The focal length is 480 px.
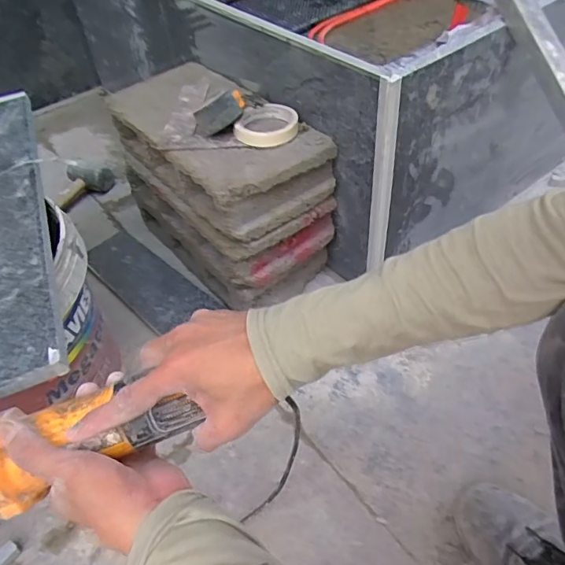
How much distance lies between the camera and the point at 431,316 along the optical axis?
336mm

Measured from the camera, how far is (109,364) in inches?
27.99

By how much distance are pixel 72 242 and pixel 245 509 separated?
41.7 centimetres

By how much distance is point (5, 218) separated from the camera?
0.557 metres

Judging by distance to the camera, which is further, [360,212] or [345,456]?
[360,212]

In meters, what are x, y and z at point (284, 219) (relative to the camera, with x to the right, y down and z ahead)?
(0.003, -0.094, 0.727)

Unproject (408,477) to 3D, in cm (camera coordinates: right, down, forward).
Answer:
(17.4, 26.9, 66.6)

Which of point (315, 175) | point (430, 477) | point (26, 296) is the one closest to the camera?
point (26, 296)

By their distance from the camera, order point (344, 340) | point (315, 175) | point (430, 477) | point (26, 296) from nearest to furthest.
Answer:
point (344, 340) → point (26, 296) → point (430, 477) → point (315, 175)

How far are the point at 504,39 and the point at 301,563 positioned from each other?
2.461ft

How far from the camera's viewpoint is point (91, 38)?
1404 millimetres

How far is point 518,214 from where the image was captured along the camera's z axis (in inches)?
13.00

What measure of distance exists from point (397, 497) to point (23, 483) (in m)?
0.473

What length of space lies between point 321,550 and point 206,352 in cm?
40.3

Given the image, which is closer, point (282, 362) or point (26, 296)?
point (282, 362)

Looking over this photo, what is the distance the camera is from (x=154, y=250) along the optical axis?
1.008 metres

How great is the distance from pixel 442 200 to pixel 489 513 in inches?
19.06

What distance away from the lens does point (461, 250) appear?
1.102 feet

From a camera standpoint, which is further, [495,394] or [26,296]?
[495,394]

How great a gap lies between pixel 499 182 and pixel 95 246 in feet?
2.725

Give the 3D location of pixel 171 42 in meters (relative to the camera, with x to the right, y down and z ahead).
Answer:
(-0.230, -0.495, 0.997)

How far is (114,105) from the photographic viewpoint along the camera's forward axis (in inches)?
33.70

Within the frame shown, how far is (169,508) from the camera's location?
13.36 inches
